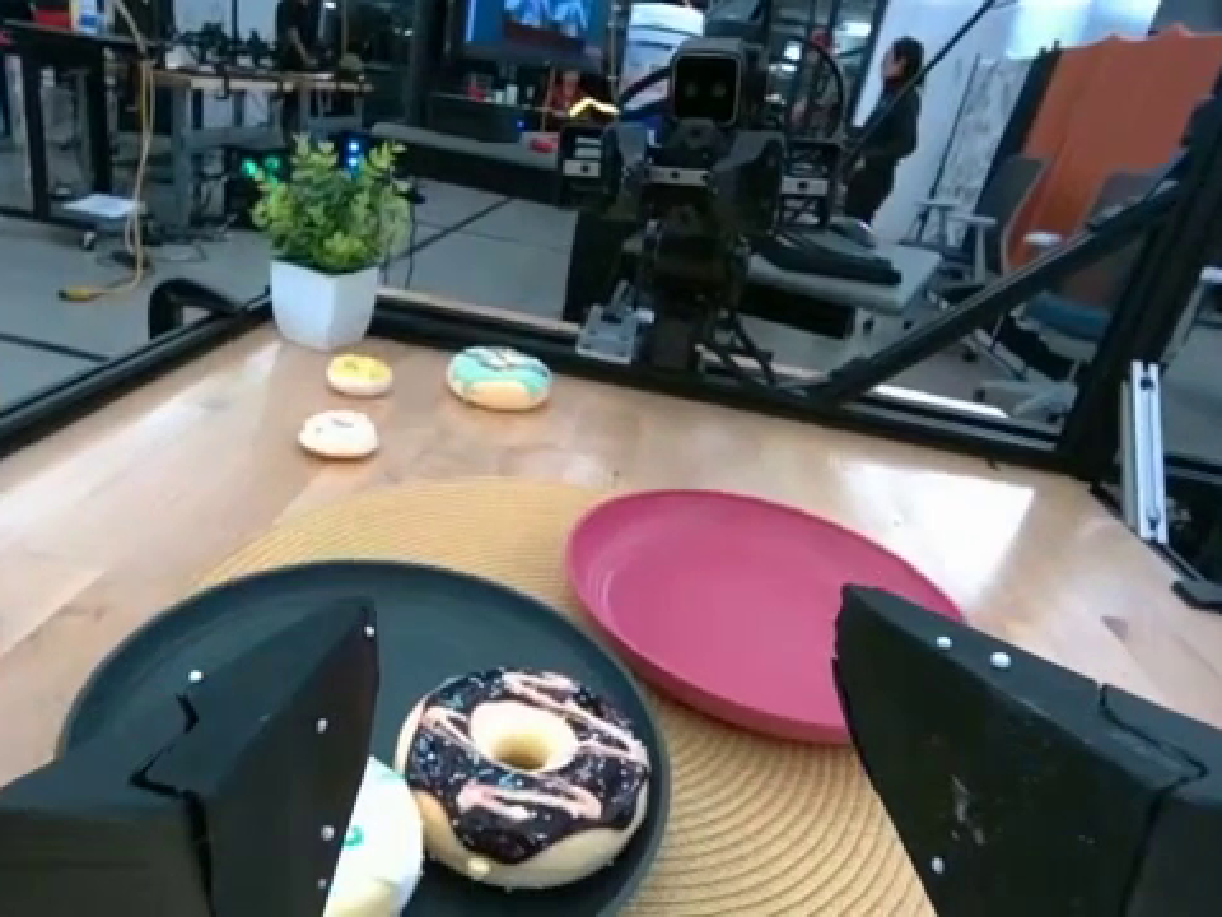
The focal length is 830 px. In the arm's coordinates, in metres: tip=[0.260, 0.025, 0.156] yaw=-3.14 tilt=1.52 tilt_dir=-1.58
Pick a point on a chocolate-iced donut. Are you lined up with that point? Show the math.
Chocolate-iced donut: at (525, 765)
Going straight down, the gripper lands: below the image
Error right in the image ~ 0.011 m
Error up in the image ~ 0.118 m
Image right, in the arm's axes = (cos(yaw), sin(yaw)) = (cos(-3.14), sin(-3.14)) = (-1.000, -0.002)
Image up, in the arm's axes = (-sin(yaw), cos(yaw)) = (0.002, -1.000)
Move = error right * image right + error up * image up = 0.011 * (-1.000, -0.002) + 0.118 * (0.002, -1.000) = (-0.011, -0.118) m
Target = tip + move = (0.260, 0.025) + (-0.011, -0.118) = (0.249, -0.093) m
Length of the move = sqrt((-0.011)**2 + (-0.118)**2) = 0.119 m
Lined up (within 0.02 m)? 0.119 >= 0.02, so no
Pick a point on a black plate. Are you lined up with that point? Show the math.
Black plate: at (462, 625)
Going straight down, the gripper lands: below the image
Error right in the image ~ -0.016 m
Error up in the image ~ 0.207 m
Image right, in the arm's axes = (cos(yaw), sin(yaw)) = (cos(-3.14), sin(-3.14)) = (-1.000, -0.002)
Image up, in the arm's axes = (-sin(yaw), cos(yaw)) = (0.002, -1.000)
Move = error right * image right + error up * image up = -0.016 * (-1.000, -0.002) + 0.207 * (0.002, -1.000) = (0.016, -0.207) m
Target = tip + move = (0.260, 0.025) + (0.016, -0.207) = (0.276, -0.182) m
Length of the move = sqrt(0.016**2 + (-0.207)**2) = 0.208 m
Lined up (within 0.02 m)? 0.208 >= 0.02, so no
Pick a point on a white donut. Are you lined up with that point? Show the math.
White donut: at (339, 434)
Going straight down, the gripper lands: below the image
Error right in the image ~ -0.108 m
Error up in the image ~ 0.398 m
Image right, in the arm's axes = (cos(yaw), sin(yaw)) = (cos(-3.14), sin(-3.14)) = (-1.000, -0.002)
Image up, in the arm's axes = (-sin(yaw), cos(yaw)) = (0.002, -1.000)
Move = error right * image right + error up * image up = -0.108 * (-1.000, -0.002) + 0.398 * (0.002, -1.000) = (0.109, -0.398) m
Target = tip + move = (0.260, 0.025) + (0.109, -0.398) = (0.369, -0.373) m
Length of the move = sqrt(0.109**2 + (-0.398)**2) = 0.413 m
Lined up (within 0.02 m)? 0.413 >= 0.02, so no
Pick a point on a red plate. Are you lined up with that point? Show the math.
Red plate: at (711, 571)
Going straight down, the gripper lands: below the image
Error right in the image ~ 0.113 m
Error up in the image ~ 0.295 m
Image right, in the arm's axes = (cos(yaw), sin(yaw)) = (cos(-3.14), sin(-3.14)) = (-1.000, -0.002)
Image up, in the arm's axes = (-sin(yaw), cos(yaw)) = (0.002, -1.000)
Move = error right * image right + error up * image up = 0.113 * (-1.000, -0.002) + 0.295 * (0.002, -1.000) = (-0.112, -0.295) m
Target = tip + move = (0.260, 0.025) + (-0.112, -0.295) = (0.148, -0.270) m
Length of the move = sqrt((-0.112)**2 + (-0.295)**2) = 0.316 m
Lined up (within 0.02 m)? 0.316 >= 0.02, so no
